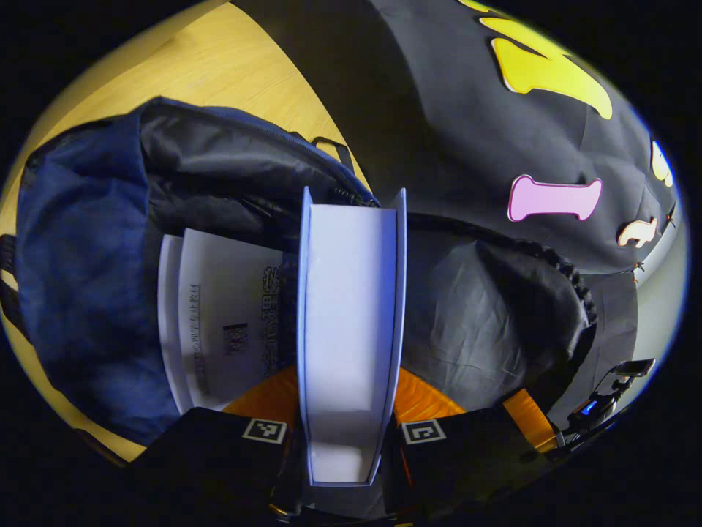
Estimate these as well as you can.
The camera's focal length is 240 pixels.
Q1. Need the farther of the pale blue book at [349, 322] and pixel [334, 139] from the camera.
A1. Pixel [334, 139].

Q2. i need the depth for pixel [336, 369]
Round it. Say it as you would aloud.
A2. Nine centimetres.

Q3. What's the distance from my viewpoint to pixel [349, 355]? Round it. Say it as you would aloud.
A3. Nine centimetres.

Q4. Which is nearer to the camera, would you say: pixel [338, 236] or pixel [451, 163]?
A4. Pixel [338, 236].

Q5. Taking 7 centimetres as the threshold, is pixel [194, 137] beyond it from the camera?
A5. Yes.

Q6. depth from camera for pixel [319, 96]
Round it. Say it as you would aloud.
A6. Thirty-three centimetres.

